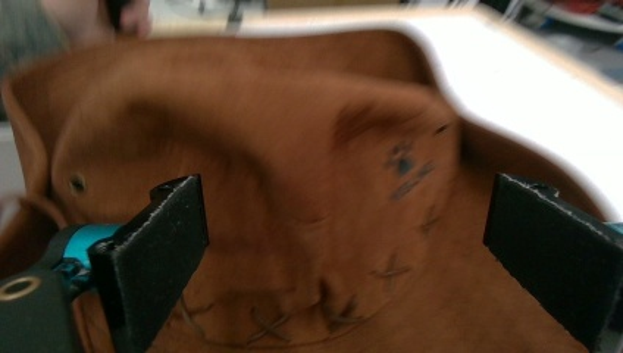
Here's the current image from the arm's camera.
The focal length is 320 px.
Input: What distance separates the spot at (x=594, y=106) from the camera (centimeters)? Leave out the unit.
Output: 33.6
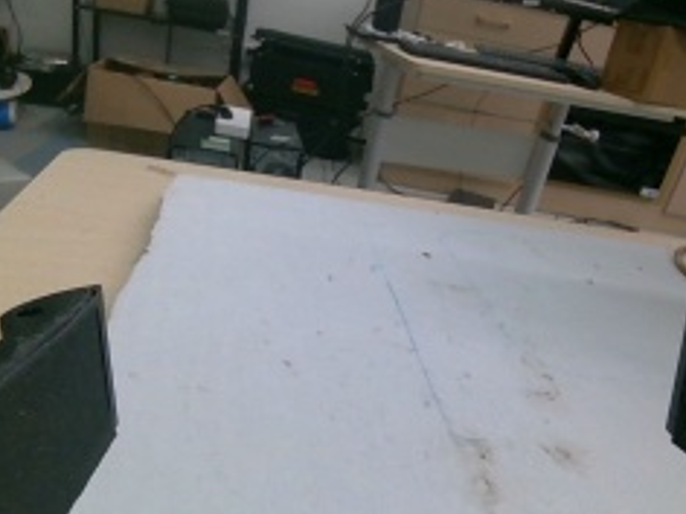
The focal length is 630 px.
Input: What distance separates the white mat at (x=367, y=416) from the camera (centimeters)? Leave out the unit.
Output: 24.8
